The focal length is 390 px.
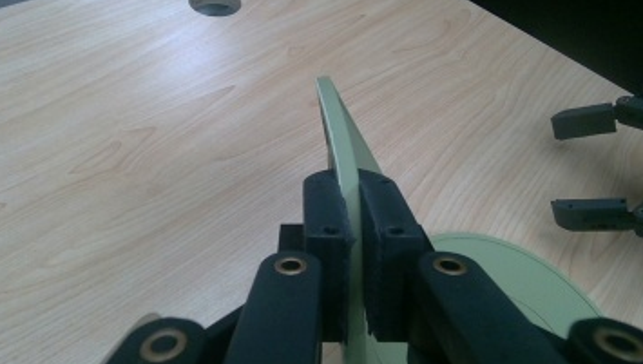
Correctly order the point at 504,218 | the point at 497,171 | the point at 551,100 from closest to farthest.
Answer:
1. the point at 504,218
2. the point at 497,171
3. the point at 551,100

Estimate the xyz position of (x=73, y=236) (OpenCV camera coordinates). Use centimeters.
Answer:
(-14.2, 3.1, 21.8)

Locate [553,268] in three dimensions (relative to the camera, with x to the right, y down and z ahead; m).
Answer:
(0.146, 0.055, 0.254)

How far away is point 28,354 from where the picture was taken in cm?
18.1

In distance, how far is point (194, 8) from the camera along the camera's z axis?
1.187 feet

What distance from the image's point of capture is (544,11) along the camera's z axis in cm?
52.2

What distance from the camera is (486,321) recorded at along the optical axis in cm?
5.9

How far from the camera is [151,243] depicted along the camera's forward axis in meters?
0.224

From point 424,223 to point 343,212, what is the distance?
192mm

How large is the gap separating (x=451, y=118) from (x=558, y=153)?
0.302 feet

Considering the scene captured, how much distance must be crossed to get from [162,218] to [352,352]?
18.2cm

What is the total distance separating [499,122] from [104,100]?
317 millimetres

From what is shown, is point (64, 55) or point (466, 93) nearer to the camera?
point (64, 55)

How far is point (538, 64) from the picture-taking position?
40.5 cm

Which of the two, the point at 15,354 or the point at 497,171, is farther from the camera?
the point at 497,171

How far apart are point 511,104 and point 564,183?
87 mm

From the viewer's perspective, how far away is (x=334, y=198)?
94 mm

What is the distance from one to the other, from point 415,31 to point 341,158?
0.337 metres

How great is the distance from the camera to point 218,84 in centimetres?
30.9

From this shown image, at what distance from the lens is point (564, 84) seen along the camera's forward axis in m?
0.393

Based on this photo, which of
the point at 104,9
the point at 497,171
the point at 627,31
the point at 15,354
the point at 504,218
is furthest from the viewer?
the point at 627,31

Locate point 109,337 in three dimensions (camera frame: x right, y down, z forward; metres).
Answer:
(-0.107, 0.078, 0.192)

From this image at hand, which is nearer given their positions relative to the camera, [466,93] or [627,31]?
[466,93]
